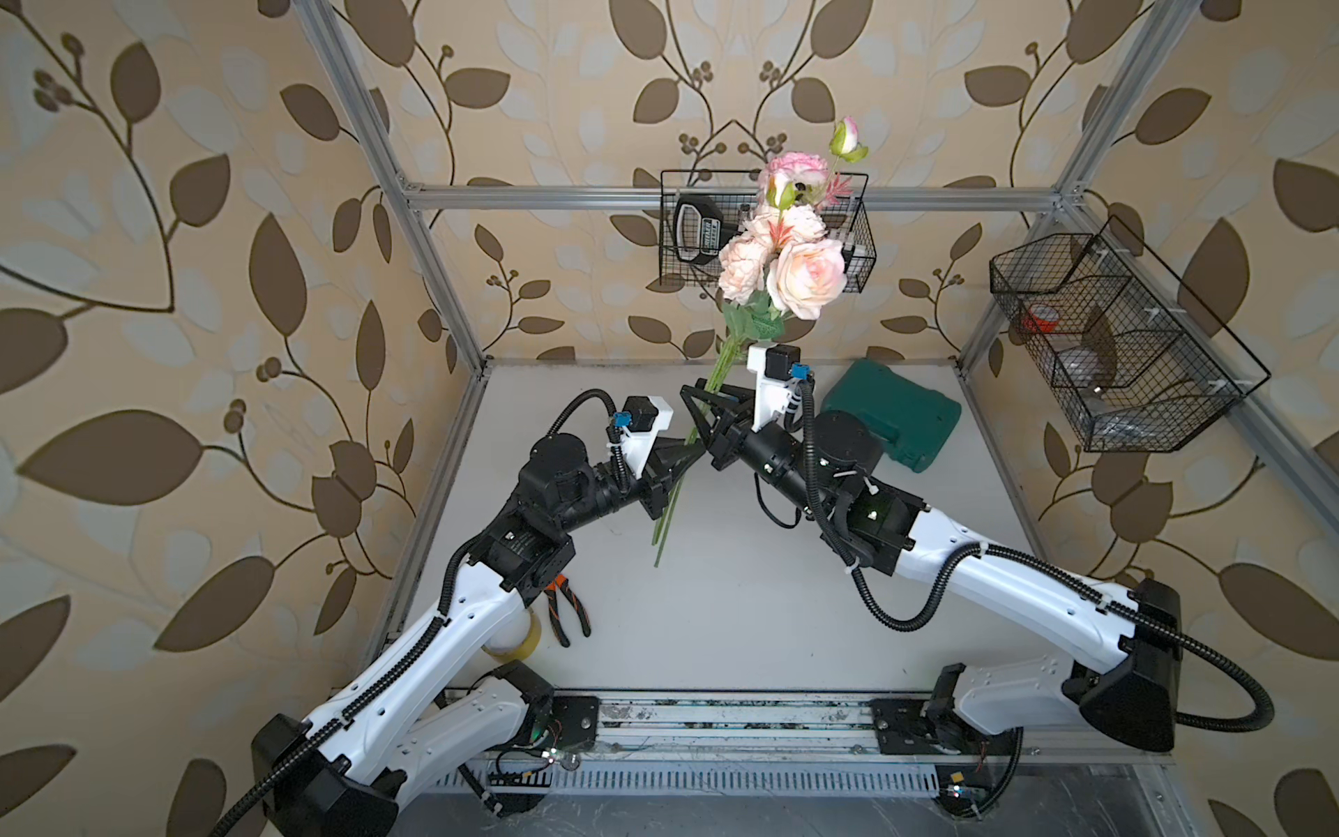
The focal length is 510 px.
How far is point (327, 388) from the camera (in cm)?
77.2
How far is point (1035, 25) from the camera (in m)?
0.751
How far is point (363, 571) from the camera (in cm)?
85.7
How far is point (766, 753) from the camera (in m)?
0.734
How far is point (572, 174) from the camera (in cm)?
92.1
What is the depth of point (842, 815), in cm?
69.0
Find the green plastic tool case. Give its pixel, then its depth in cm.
(929, 419), 105.1 cm
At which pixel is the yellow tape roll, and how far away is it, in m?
(526, 648), 0.805 m
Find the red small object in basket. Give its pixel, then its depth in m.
(1029, 320), 0.834 m
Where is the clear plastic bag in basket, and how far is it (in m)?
(1080, 367), 0.811 m
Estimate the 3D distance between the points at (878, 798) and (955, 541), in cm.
46.0
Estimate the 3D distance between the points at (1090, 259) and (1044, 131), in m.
0.227
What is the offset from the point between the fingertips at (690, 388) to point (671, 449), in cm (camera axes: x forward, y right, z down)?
0.3, -2.4, 7.4
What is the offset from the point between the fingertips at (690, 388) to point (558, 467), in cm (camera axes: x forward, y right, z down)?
-11.7, -13.0, 8.4
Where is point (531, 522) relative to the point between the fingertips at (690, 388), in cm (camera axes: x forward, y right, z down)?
-5.6, -17.5, 15.0
